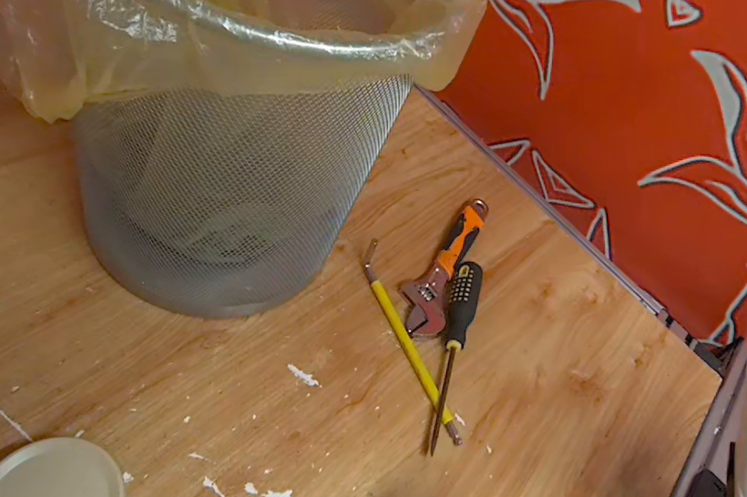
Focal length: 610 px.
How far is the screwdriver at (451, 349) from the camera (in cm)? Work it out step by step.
Actual span ≈ 18.2 cm
Edge pixels: (429, 454), (470, 261)
Span in the image = √((470 − 429)² + (454 − 261)²) = 197 px
Depth = focal length × actual span / span in the image = 610 × 18.2 / 197 = 56.4 cm
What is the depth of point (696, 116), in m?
0.710
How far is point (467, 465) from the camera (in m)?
0.510
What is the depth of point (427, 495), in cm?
48.1
